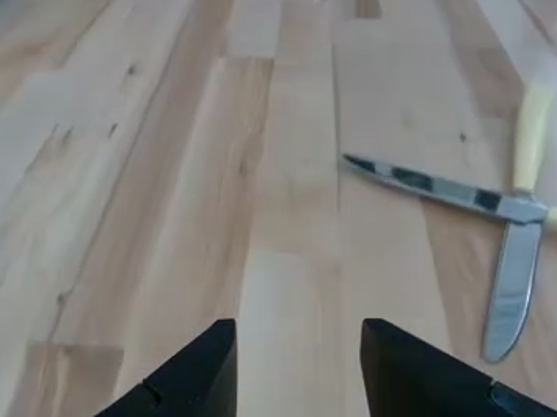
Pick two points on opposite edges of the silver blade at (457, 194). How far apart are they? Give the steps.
Actual size ≈ 9.9 cm
Edges: (355, 169), (545, 216)
Apparent size = √((545 - 355)² + (216 - 169)²) = 196 px
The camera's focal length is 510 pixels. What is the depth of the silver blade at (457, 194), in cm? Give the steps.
Distance = focal length · actual size / apparent size = 510 · 9.9 / 196 = 25.8 cm
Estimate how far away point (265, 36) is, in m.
0.406
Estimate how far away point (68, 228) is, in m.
0.253
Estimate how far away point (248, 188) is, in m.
0.274
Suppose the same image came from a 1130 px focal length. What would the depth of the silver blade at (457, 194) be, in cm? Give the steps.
Distance = focal length · actual size / apparent size = 1130 · 9.9 / 196 = 57.1 cm
